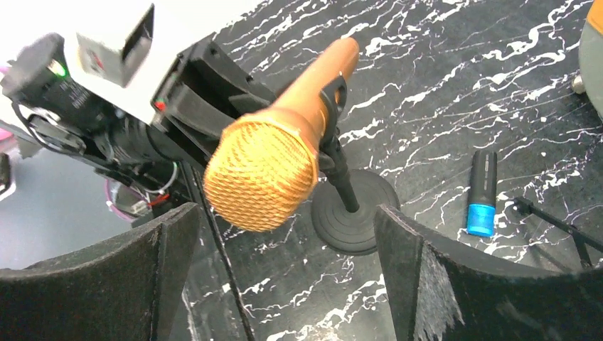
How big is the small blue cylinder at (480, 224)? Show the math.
Real size ≈ 3.6 cm
Edges: (479, 236), (482, 204)
Size in pixels = √((482 − 479)² + (236 − 204)²) = 32 px
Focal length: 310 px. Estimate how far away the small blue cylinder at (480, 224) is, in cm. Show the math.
Distance = focal length × real size / size in pixels = 310 × 3.6 / 32 = 34.9 cm
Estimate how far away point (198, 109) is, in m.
0.200
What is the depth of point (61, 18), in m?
0.527
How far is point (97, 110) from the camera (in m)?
0.236
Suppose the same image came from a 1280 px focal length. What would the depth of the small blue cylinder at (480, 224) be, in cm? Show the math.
Distance = focal length × real size / size in pixels = 1280 × 3.6 / 32 = 144.0 cm
